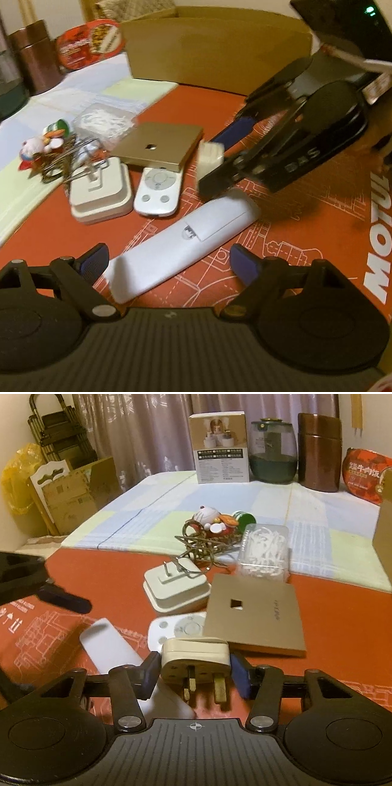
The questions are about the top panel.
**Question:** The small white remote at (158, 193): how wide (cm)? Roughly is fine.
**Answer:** ~4 cm

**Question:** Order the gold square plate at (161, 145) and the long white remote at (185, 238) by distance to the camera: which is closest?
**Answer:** the long white remote

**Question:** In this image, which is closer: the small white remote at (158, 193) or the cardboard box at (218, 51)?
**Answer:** the small white remote

